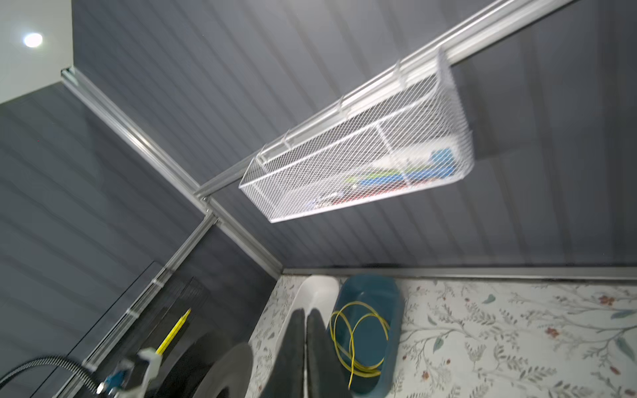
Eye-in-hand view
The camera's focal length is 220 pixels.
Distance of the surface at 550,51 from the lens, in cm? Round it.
25
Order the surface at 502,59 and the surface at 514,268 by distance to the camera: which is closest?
surface at 502,59
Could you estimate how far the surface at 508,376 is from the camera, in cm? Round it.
37
